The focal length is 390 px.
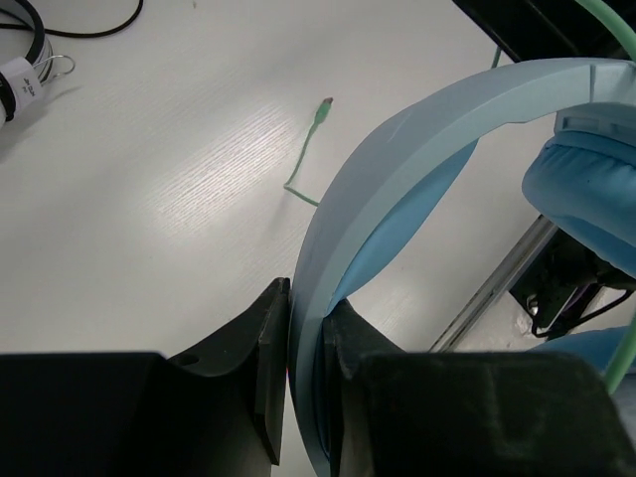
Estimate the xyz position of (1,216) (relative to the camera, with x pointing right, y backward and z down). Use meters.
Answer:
(-0.308, -0.370, -0.027)

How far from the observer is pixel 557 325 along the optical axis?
0.533m

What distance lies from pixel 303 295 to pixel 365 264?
0.065ft

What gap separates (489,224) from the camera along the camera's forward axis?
0.534 meters

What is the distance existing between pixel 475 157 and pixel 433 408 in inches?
22.64

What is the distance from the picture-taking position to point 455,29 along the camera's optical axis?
1.915ft

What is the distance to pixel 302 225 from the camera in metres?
0.457

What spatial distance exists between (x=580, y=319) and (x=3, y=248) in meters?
0.704

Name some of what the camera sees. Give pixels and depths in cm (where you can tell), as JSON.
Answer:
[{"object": "padded ear cup", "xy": [586, 190], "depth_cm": 12.7}, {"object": "wide band", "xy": [397, 149]}]

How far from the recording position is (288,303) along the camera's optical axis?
12.5cm

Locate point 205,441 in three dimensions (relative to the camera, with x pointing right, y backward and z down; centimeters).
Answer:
(-1.5, -5.2, 2.6)

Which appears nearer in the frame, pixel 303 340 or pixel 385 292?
pixel 303 340

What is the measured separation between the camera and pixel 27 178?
38.3 cm

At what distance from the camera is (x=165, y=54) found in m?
0.447

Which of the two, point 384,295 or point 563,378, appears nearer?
point 563,378

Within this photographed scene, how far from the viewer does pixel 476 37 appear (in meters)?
0.593

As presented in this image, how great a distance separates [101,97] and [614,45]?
1.476 feet
